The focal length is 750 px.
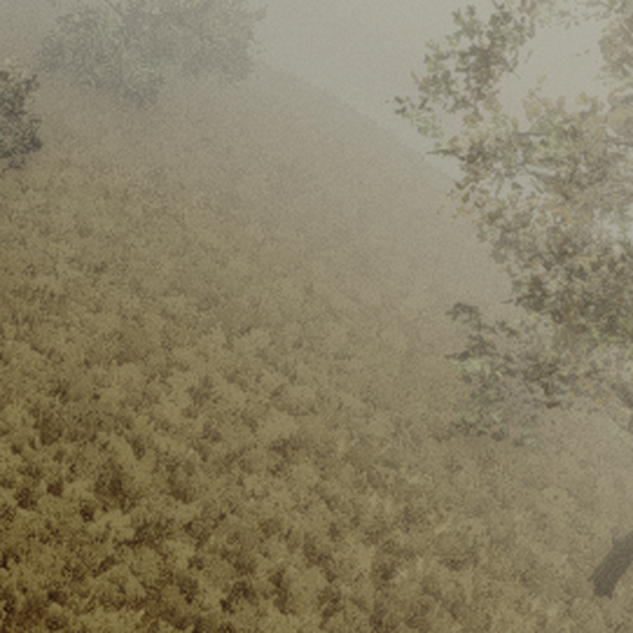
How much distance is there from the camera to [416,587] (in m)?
11.8

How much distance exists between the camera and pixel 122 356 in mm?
14197

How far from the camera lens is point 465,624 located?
41.0 ft

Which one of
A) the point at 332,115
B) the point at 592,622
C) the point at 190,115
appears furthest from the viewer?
the point at 332,115

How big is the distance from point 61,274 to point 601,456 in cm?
1278

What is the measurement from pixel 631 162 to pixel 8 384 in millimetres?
10997

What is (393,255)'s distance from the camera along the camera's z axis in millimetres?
24329

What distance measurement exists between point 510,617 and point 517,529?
2040mm

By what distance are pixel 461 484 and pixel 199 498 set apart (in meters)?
5.77

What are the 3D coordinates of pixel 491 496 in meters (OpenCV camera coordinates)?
(2.99, 3.08, 15.42)

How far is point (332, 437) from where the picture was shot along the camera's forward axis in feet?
49.5

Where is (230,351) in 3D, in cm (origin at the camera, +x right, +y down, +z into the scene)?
(-182, 64, 1552)

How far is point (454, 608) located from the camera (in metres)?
13.0

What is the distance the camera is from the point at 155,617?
33.1 feet

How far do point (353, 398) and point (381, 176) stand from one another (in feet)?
64.4

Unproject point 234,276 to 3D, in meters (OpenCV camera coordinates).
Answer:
(-2.02, -1.01, 18.17)

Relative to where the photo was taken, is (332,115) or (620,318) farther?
(332,115)

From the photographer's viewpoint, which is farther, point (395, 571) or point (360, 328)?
point (360, 328)

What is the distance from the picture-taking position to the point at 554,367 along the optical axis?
11.4 meters

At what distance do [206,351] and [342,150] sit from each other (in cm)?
2247

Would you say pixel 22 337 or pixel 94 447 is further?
pixel 22 337

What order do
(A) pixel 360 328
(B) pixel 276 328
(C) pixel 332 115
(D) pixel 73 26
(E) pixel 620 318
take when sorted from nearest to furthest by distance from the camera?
1. (E) pixel 620 318
2. (B) pixel 276 328
3. (A) pixel 360 328
4. (D) pixel 73 26
5. (C) pixel 332 115

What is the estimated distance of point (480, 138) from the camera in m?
11.3
